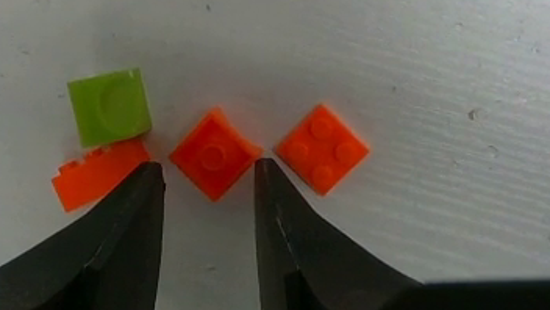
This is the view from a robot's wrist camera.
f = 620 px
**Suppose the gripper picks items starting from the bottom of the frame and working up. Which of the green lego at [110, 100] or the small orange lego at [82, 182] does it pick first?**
the small orange lego

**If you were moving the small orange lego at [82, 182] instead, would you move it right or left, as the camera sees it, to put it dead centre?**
right

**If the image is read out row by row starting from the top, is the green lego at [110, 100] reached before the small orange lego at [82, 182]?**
yes

